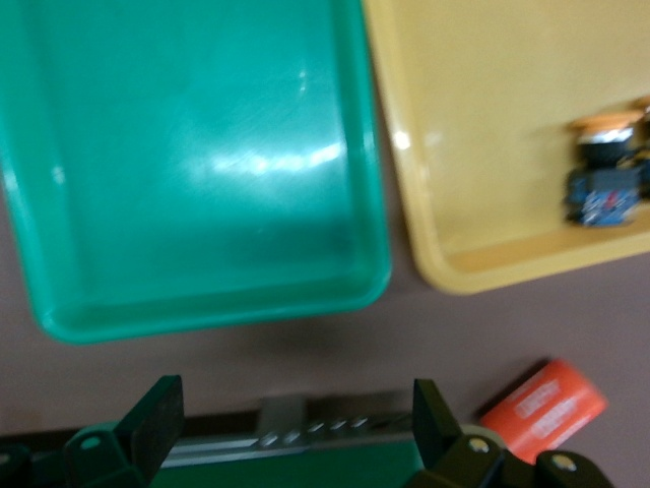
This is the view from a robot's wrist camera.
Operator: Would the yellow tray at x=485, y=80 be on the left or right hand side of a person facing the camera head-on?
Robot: Left
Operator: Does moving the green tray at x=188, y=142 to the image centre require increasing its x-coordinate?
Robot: Yes
